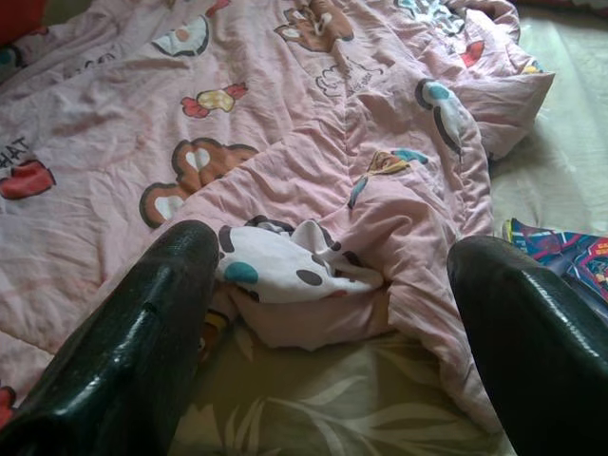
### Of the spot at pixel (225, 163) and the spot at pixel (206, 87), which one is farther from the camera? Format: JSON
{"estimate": "spot at pixel (206, 87)"}

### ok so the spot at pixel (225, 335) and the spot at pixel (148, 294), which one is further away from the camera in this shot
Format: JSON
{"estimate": "spot at pixel (225, 335)"}

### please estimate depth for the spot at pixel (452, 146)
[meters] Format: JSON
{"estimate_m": 0.531}

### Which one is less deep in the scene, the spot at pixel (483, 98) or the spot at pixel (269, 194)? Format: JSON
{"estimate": "spot at pixel (269, 194)"}

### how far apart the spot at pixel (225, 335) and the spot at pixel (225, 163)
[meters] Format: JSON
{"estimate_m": 0.261}

